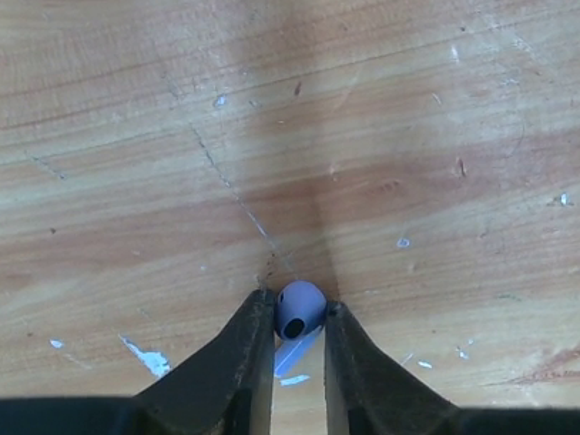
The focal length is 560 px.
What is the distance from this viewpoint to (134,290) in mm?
152

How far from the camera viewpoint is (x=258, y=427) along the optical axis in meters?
0.091

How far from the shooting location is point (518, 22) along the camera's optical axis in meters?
0.117

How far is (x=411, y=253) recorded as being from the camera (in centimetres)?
14.1

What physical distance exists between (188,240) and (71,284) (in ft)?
0.121

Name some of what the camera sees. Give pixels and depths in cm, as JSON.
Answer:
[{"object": "tiny pale lilac earbud", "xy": [301, 308], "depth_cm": 14.0}]

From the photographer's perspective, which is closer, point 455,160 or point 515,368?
point 455,160

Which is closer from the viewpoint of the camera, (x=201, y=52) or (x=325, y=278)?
(x=201, y=52)

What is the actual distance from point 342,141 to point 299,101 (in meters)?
0.014

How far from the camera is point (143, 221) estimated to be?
0.469ft

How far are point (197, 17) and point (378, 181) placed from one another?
55 millimetres

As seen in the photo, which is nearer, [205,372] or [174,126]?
[205,372]

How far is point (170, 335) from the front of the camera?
0.158 metres

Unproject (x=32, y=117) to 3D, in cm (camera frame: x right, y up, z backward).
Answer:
(-6.1, 2.4, -13.3)

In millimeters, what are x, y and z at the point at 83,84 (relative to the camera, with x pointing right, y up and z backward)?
(-47, 30, -129)

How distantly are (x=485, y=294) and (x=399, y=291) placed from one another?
2.3 cm

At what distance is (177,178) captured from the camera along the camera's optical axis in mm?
137

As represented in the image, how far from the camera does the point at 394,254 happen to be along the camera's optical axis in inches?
5.59
